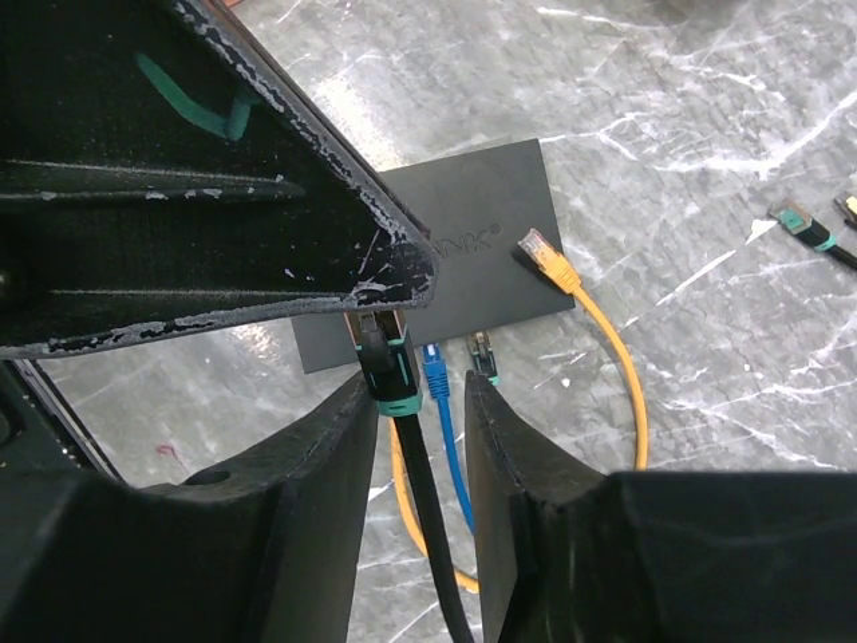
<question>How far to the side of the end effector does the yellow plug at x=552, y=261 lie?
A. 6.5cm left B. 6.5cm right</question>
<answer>B. 6.5cm right</answer>
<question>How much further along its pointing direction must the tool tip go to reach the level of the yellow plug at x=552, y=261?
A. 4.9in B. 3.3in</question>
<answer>A. 4.9in</answer>
